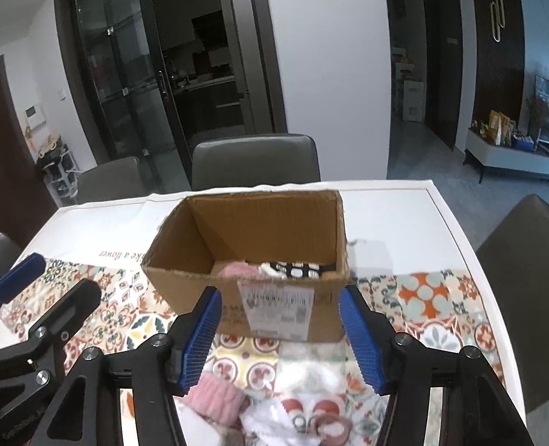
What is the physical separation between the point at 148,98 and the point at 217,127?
1.971 meters

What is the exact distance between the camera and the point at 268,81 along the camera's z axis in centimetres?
116.4

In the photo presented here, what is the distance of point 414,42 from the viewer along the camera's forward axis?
2.349m

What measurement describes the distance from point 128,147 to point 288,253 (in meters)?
1.821

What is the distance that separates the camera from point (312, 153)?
0.608m

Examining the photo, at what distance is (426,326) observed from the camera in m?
0.289

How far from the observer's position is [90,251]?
0.548 meters

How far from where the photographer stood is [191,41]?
2.706m

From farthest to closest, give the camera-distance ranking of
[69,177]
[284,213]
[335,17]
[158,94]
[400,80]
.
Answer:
[400,80]
[69,177]
[158,94]
[335,17]
[284,213]

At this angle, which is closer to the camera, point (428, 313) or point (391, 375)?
point (391, 375)

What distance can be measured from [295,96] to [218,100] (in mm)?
2271

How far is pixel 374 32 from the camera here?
0.897m

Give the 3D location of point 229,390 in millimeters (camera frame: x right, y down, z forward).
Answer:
(-52, 192, 239)

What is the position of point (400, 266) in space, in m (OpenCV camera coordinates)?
(0.212, 0.073, 0.381)

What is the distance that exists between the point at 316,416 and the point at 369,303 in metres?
0.182

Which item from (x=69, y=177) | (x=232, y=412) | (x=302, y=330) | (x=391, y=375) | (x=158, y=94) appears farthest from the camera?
(x=69, y=177)

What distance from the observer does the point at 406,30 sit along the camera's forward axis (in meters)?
2.346

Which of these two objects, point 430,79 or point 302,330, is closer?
point 302,330

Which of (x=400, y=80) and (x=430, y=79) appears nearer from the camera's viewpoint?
(x=430, y=79)

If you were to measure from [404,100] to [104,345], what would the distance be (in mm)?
3614

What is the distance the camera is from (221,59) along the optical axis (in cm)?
297.3

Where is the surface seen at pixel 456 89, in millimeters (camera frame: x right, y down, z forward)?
(1876, -1400, 1817)

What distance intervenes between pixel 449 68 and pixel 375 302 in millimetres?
2898
